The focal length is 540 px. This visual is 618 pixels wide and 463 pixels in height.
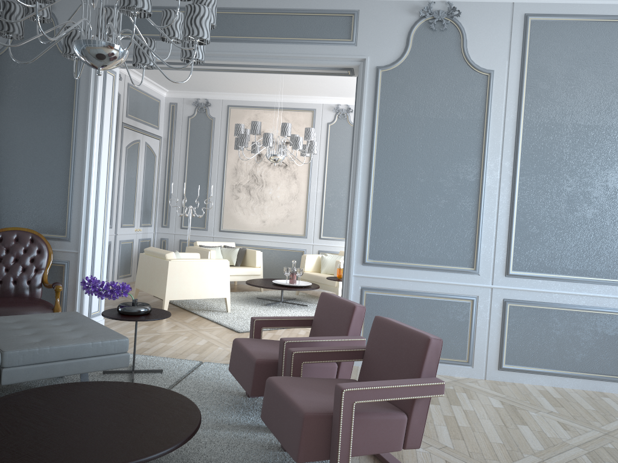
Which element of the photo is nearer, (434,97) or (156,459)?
(156,459)

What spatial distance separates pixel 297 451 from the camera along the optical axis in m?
1.93

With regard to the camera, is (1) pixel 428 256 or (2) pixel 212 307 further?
(2) pixel 212 307

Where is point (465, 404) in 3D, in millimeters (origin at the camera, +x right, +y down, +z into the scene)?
(943, 1102, 3235)

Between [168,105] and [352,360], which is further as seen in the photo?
[168,105]

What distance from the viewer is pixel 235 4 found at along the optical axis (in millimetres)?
4008

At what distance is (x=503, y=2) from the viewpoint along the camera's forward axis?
3752mm

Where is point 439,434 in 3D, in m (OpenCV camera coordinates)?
(0.67, 1.09, 2.74)

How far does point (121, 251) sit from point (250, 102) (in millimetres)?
2750

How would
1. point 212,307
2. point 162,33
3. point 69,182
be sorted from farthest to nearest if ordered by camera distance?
point 212,307 → point 69,182 → point 162,33

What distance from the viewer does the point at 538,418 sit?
10.1 feet

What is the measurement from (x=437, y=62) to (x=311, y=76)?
2865 millimetres

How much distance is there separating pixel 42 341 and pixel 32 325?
0.34 meters

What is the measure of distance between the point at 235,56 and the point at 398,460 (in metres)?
2.99

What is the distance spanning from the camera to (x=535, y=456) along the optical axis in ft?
8.38

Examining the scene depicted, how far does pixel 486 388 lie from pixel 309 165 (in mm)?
4615

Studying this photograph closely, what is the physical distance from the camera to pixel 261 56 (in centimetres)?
399

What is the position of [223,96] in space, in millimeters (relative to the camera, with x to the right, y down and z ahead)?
(-1238, -1820, 7756)

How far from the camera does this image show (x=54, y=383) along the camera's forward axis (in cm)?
307

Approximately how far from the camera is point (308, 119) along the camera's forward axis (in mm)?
7607

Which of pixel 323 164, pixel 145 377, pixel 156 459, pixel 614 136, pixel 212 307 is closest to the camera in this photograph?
pixel 156 459

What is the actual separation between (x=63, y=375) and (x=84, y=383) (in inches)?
8.2

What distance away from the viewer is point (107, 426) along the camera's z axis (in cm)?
199
